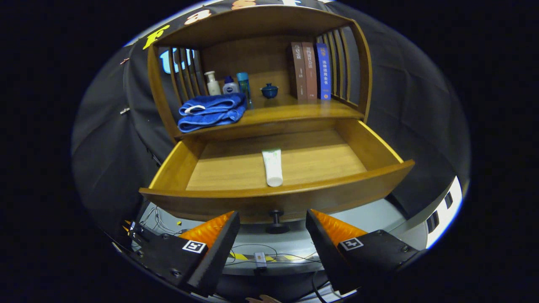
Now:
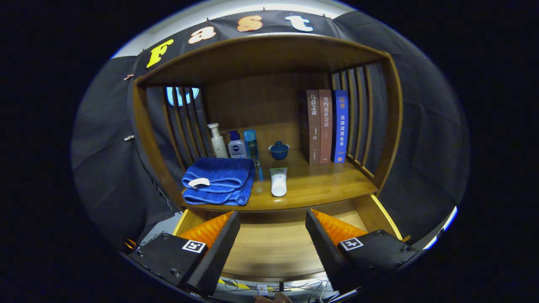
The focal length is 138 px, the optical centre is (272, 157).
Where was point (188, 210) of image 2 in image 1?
[181, 142]
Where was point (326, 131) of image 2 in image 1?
[311, 71]
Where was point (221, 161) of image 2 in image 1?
[216, 96]
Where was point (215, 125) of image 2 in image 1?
[212, 72]
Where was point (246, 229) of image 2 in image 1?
[238, 160]
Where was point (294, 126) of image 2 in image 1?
[284, 74]
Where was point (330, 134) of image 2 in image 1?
[314, 74]
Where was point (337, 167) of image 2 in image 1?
[323, 101]
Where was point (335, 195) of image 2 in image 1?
[322, 115]
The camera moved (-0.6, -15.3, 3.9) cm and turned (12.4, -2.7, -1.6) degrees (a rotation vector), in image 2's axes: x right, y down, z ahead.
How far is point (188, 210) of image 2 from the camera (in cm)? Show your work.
Match in image 1: (181, 142)
Lens distortion: too large to triangulate
Estimated depth ≈ 29.7 cm
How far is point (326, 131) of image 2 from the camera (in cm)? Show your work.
Match in image 1: (311, 71)
Lens distortion: too large to triangulate
Estimated depth ≈ 38.7 cm
